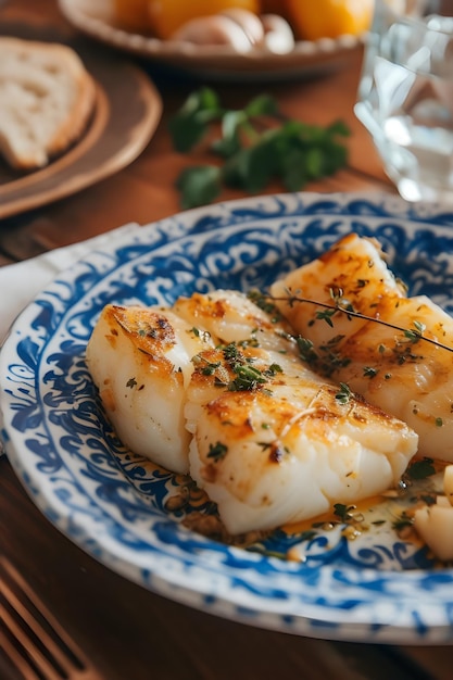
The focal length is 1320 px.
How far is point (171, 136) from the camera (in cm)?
82.6
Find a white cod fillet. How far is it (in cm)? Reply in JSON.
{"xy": [240, 412], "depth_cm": 49.9}
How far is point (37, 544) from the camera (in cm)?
51.5
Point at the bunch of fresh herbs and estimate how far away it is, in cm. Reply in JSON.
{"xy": [252, 148], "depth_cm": 76.9}
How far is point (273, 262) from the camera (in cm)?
64.6
